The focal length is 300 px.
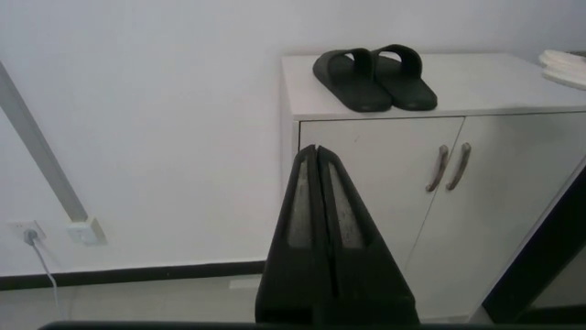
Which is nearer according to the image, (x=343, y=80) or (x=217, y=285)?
(x=343, y=80)

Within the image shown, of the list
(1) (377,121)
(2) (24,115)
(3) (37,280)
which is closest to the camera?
(1) (377,121)

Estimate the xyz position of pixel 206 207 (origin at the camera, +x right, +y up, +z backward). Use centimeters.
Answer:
(-18.2, -8.7, -63.6)

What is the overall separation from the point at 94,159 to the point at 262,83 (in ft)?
1.122

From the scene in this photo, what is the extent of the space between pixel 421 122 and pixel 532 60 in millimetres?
392

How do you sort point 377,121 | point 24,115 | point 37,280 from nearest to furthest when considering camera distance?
1. point 377,121
2. point 24,115
3. point 37,280

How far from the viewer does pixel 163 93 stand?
19.29 inches

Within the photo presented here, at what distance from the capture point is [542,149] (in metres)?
0.360

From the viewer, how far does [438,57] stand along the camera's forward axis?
1.587 feet

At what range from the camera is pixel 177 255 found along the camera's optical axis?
0.715m

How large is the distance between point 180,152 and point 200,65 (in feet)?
0.557

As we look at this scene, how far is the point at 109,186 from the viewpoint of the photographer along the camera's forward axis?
0.582 metres

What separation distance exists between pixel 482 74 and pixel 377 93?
0.681 ft

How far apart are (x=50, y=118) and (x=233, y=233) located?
0.406 meters

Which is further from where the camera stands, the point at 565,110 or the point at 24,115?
the point at 24,115

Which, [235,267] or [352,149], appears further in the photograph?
[235,267]

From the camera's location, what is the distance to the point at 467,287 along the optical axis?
1.795 ft

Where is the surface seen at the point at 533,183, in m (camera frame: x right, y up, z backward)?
(0.324, -0.023, -0.392)

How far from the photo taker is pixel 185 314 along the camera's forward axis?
703 millimetres

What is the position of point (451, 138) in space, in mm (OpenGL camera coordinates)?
(182, 32, -335)

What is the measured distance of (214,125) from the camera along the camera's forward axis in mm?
530

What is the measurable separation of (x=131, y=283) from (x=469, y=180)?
78.5 centimetres

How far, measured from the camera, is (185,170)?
57.8cm
